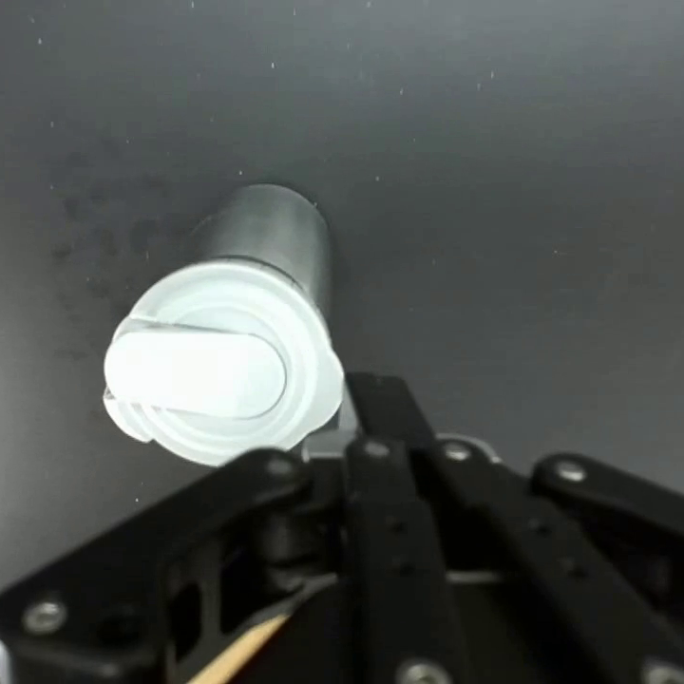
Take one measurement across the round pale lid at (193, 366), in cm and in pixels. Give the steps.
Actual span ~ 8.9 cm
Edge pixels: (107, 387), (328, 336)
Span in pixels = sqrt((328 - 107)**2 + (387 - 336)**2) = 227 px
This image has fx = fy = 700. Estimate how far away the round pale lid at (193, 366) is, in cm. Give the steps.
Depth = focal length * actual span / span in pixels = 700 * 8.9 / 227 = 27.4 cm
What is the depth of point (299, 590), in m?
0.124
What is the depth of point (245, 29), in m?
0.457
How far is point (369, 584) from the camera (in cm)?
8.6
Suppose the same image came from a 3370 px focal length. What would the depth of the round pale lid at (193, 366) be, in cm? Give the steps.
Depth = focal length * actual span / span in pixels = 3370 * 8.9 / 227 = 132.1 cm
